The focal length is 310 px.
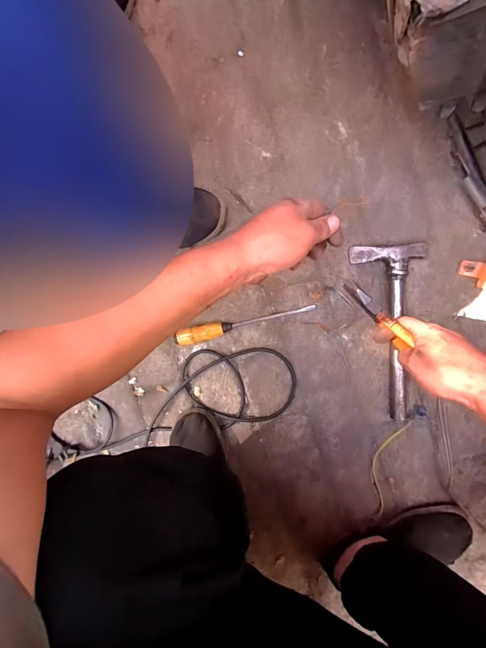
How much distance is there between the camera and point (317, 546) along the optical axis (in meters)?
0.62

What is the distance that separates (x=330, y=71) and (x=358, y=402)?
23.01 inches

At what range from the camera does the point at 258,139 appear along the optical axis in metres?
0.55

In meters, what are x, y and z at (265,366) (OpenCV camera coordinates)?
(0.043, 0.080, 0.579)

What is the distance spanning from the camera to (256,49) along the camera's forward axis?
0.54 meters

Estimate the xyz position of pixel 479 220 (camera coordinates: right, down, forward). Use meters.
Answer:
(0.397, -0.173, 0.521)

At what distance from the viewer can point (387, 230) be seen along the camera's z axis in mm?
545

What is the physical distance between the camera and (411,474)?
57.4 cm

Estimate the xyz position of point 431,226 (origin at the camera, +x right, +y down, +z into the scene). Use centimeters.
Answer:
(32.6, -16.8, 53.8)

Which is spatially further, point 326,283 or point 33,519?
point 326,283

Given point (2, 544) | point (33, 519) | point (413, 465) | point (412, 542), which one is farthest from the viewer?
point (413, 465)

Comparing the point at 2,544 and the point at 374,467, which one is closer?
the point at 2,544

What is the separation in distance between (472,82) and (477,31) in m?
0.07

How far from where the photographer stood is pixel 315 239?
330 mm

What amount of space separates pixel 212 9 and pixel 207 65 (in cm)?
9.4

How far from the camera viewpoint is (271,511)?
61.2 centimetres

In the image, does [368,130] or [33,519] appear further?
[368,130]

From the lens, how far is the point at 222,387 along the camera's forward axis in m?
0.60

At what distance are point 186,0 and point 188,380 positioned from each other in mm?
681

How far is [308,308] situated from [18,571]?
488mm

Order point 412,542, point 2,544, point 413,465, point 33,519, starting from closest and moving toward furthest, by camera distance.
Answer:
1. point 2,544
2. point 33,519
3. point 412,542
4. point 413,465

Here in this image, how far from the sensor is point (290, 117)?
0.54 metres

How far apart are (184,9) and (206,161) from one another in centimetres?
26.3
